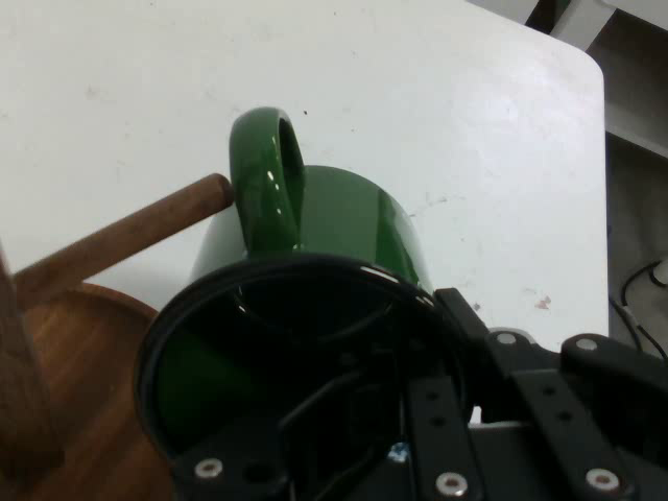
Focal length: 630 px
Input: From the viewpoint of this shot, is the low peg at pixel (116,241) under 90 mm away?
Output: no
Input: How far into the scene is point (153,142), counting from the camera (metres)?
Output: 0.381
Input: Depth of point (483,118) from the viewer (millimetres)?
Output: 482
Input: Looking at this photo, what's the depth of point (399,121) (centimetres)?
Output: 45.3
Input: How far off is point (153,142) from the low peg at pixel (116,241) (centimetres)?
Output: 23.6
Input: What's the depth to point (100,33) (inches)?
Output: 16.4
